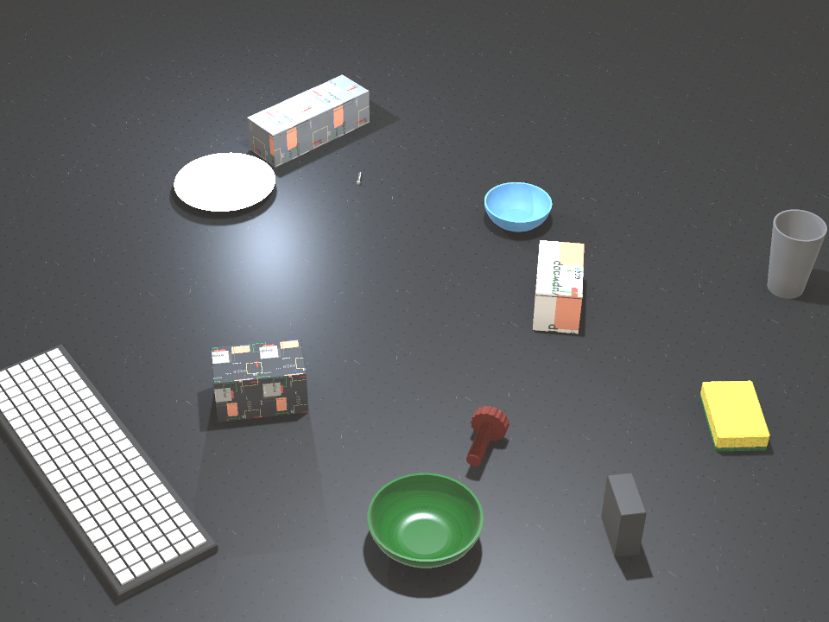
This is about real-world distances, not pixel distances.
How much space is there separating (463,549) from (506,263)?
23.22 inches

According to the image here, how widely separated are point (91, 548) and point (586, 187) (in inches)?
39.57

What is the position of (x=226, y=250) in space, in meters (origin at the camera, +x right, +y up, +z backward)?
(-0.283, 0.091, -2.103)

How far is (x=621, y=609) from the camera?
5.271 ft

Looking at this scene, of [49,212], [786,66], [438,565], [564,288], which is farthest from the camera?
[786,66]

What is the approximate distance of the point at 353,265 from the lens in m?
2.079

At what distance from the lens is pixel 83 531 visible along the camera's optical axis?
1.668 meters

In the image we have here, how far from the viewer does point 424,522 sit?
1698 millimetres

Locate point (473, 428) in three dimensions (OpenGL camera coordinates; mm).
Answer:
(77, -151, -1804)

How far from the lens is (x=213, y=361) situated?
181.4 cm

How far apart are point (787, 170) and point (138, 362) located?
1.095m

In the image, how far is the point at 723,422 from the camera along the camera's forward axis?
1799mm

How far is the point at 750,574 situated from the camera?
5.402ft

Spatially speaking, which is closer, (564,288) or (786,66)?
(564,288)

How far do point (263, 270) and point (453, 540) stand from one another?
58.3 cm

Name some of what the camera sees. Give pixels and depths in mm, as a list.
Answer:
- box (259, 380): 1792 mm
- plate (224, 181): 2231 mm

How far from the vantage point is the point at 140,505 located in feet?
5.570

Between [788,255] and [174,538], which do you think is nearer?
[174,538]
